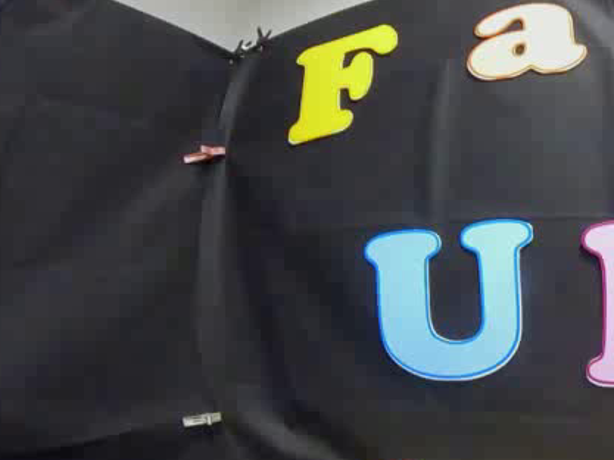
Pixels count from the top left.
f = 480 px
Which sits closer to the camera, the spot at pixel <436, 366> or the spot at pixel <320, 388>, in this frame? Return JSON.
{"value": "spot at pixel <436, 366>"}
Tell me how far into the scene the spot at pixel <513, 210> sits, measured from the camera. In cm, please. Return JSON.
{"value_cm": 80.9}
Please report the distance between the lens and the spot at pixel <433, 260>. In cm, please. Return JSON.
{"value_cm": 88.3}
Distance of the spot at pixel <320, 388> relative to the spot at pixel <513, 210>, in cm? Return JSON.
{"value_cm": 57.8}
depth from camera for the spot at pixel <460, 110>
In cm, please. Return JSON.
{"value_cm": 92.7}
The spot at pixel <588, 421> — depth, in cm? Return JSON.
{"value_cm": 64.1}
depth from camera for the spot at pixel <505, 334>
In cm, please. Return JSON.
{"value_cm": 76.5}
